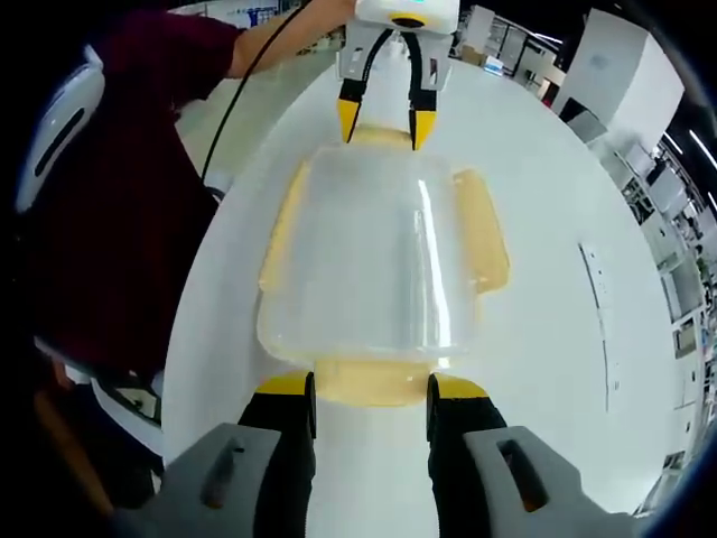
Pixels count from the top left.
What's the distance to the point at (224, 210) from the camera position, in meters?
0.262
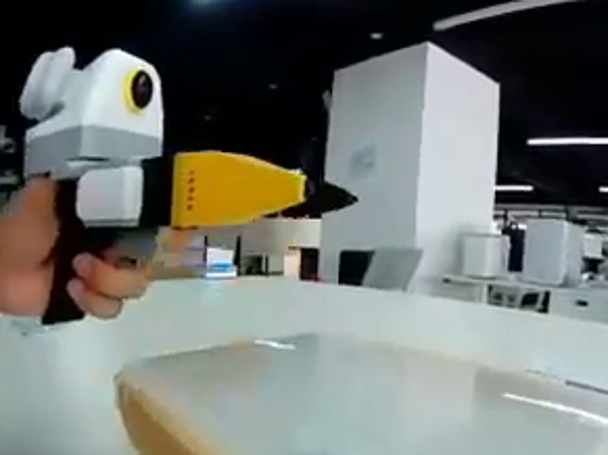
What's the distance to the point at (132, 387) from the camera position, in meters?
0.145
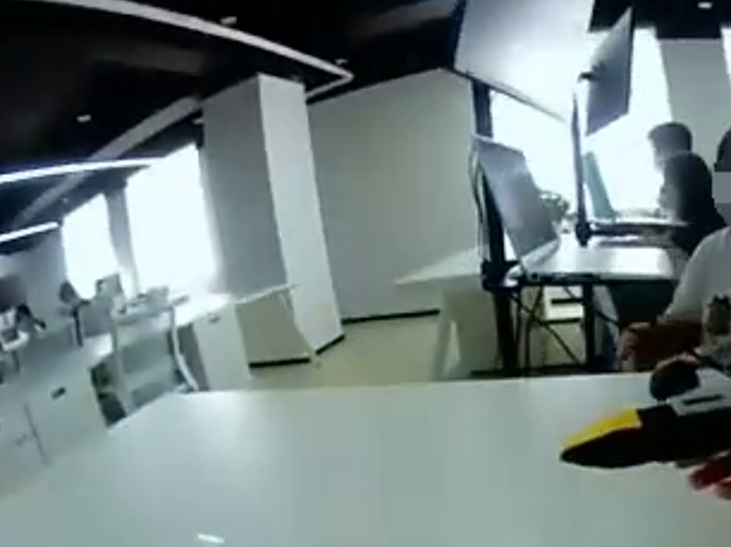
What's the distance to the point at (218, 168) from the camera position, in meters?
4.529
